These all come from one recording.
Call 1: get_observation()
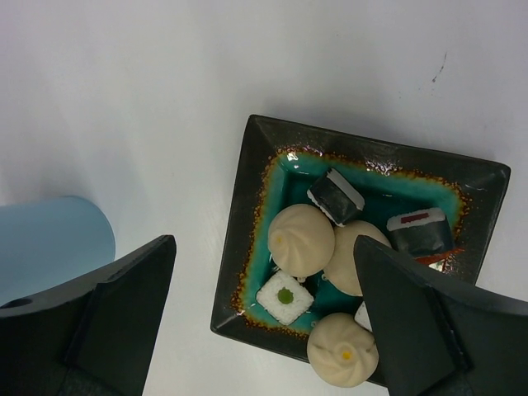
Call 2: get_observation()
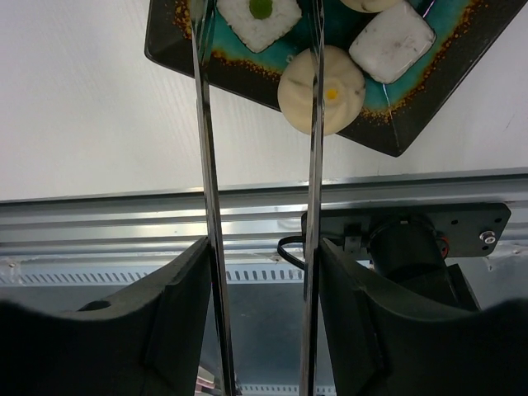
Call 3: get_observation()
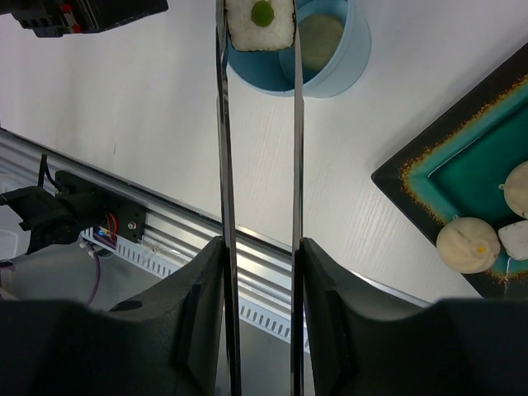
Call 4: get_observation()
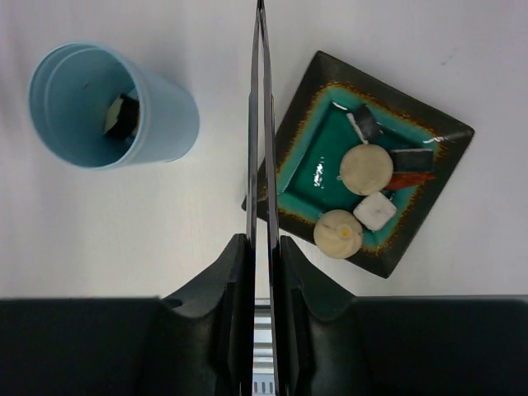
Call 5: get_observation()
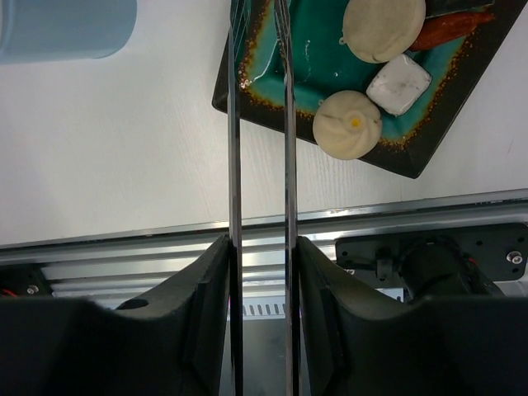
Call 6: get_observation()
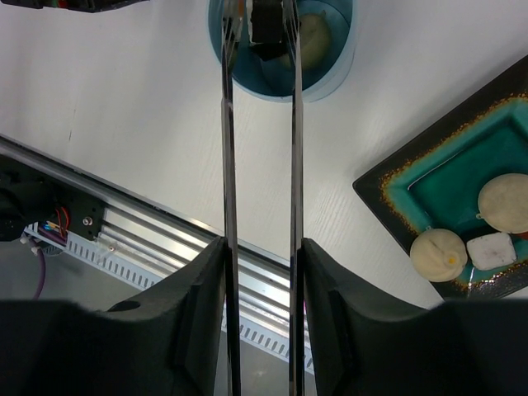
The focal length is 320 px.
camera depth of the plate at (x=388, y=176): 35.6 centimeters
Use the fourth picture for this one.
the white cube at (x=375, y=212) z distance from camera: 38.1 centimeters
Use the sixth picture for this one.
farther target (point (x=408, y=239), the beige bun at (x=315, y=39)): Point (x=408, y=239)
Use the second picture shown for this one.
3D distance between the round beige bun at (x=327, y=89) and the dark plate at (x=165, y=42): 11.2 centimeters
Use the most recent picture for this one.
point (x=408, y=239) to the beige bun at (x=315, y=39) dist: 23.6 centimeters
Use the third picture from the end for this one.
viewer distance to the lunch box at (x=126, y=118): 36.6 centimeters
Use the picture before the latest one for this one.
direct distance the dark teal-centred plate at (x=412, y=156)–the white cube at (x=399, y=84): 7.2 centimeters
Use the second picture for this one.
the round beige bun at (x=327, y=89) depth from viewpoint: 20.1 centimeters
